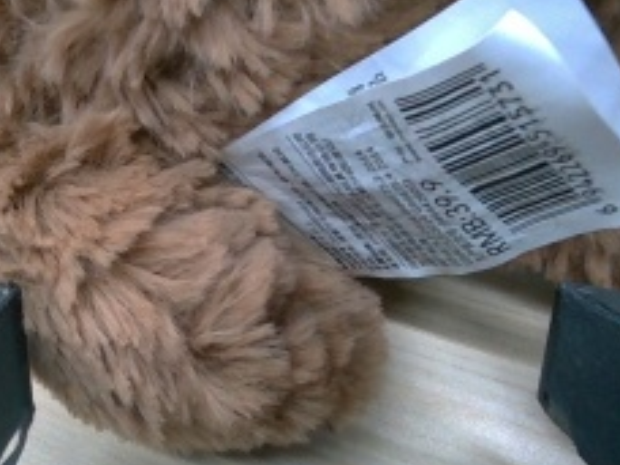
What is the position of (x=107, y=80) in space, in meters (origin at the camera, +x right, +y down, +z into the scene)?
(-0.032, -0.024, 0.090)

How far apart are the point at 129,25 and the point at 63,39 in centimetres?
1.1

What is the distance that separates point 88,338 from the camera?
8.2 centimetres

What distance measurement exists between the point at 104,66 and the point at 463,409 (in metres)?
0.088

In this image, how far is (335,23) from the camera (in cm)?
8.2

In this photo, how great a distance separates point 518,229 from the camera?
0.084 m

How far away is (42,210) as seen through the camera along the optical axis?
0.286 ft

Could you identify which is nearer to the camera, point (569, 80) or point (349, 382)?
point (569, 80)

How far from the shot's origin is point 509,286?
13.2 cm

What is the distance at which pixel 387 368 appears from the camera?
12.0 cm

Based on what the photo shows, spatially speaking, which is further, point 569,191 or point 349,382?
point 349,382

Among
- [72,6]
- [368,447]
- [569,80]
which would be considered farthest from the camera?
[368,447]

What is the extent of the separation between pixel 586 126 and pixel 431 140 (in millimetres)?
17

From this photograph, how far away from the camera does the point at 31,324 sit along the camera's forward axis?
8.5cm

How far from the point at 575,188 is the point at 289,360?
0.146 feet

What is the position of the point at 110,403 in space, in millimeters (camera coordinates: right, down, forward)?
(-31, 26, 86)

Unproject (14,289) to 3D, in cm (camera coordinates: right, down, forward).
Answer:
(-4.4, 0.9, 8.4)

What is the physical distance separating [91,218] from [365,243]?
45 mm

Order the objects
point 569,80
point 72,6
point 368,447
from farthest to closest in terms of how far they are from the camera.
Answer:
point 368,447 > point 72,6 > point 569,80

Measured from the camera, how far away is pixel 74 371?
0.085 metres

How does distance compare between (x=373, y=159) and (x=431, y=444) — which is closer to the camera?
(x=373, y=159)

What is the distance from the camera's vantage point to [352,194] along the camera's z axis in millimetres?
90

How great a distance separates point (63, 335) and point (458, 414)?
0.240 ft
